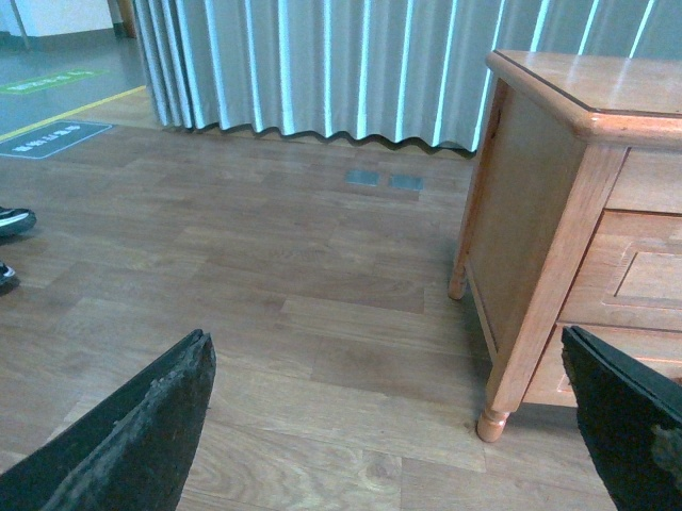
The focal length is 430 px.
**Report the depth value at the cabinet at (x=533, y=213).**
Approximately 0.522 m.

**How much more remote from the camera is point (x=166, y=284) than point (x=484, y=467)?**
My estimate is 0.373 m.

**How far off is point (x=458, y=291) from whoever took this picture?**
That's 0.987 m.

**Is the distance from the camera to point (x=466, y=31) greater than the distance to point (x=671, y=266)? (Y/N)**
Y

**distance point (x=671, y=266) and the cabinet at (x=533, y=213)**
approx 0.155 m

**How far is point (x=111, y=238) from me, looking through this camera?**
Approximately 1.179 m.

